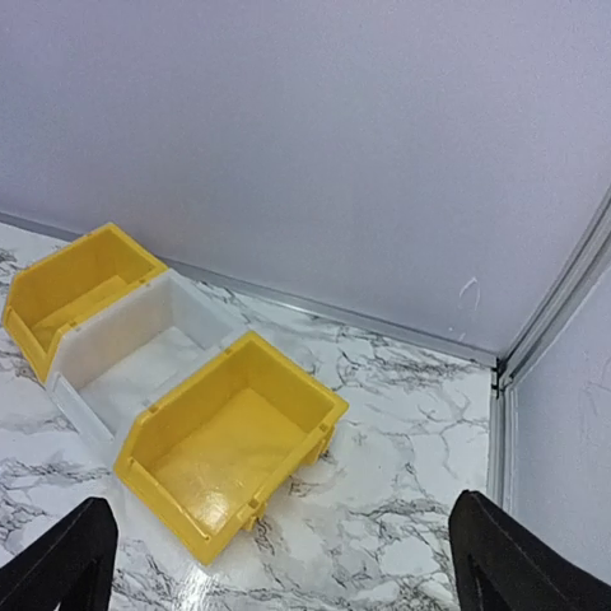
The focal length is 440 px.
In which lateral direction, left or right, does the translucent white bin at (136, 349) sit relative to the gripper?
left

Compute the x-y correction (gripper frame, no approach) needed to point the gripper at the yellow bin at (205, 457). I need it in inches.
left by 2.8 in and down by 8.7 in

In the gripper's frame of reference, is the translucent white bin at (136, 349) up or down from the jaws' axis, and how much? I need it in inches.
down by 6.6 in

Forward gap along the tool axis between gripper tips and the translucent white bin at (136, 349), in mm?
344 mm

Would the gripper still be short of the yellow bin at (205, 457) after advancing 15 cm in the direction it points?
yes

